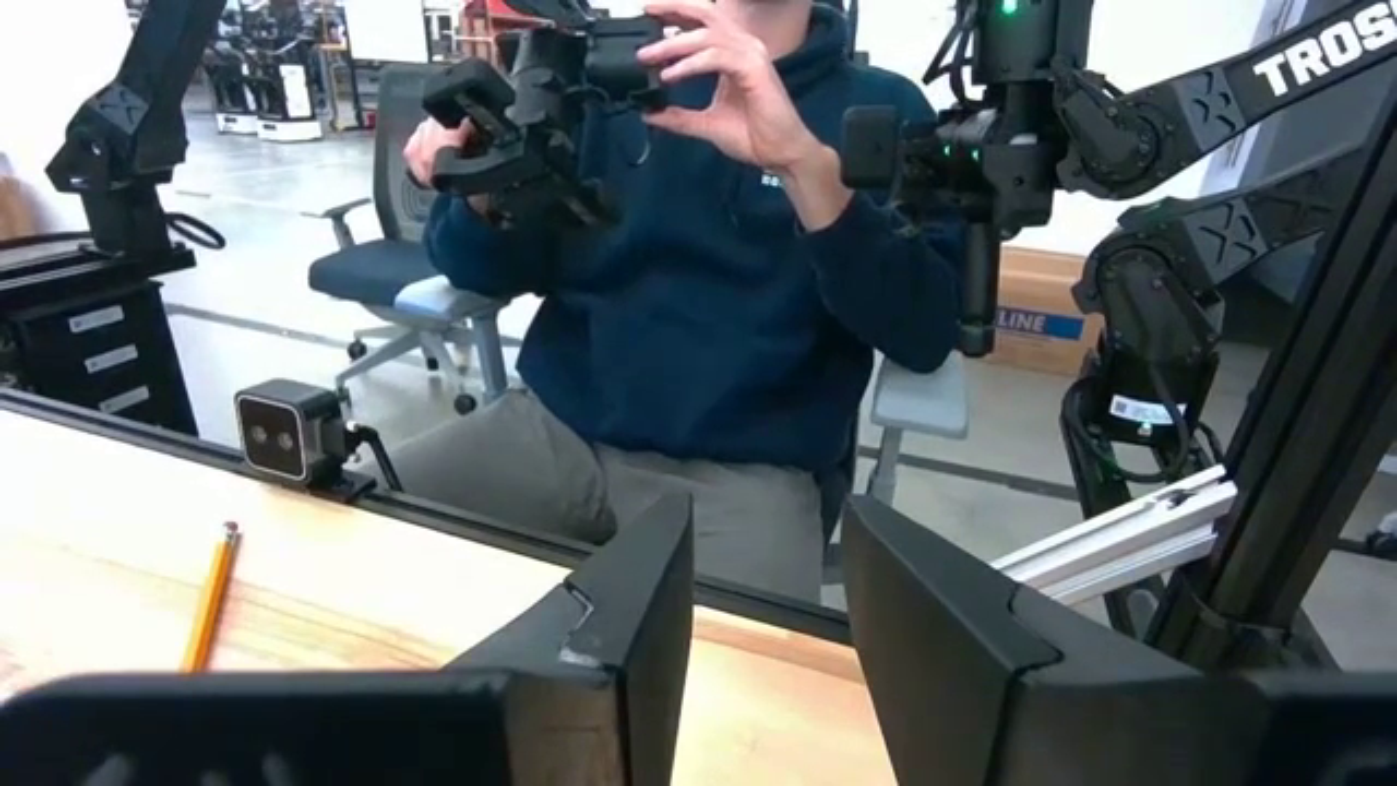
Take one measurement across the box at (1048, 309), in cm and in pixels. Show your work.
Physical size ≈ 34.9 cm
Edges: (1039, 369), (1057, 254)
Apparent size = √((1057 − 1039)² + (369 − 254)²) = 116 px
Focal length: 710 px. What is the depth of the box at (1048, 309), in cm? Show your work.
Distance = focal length × physical size ÷ apparent size = 710 × 34.9 ÷ 116 = 213.6 cm
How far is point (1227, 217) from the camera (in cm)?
36.9
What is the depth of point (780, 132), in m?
0.421
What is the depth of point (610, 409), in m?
0.609
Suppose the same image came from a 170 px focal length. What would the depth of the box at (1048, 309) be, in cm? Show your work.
Distance = focal length × physical size ÷ apparent size = 170 × 34.9 ÷ 116 = 51.1 cm
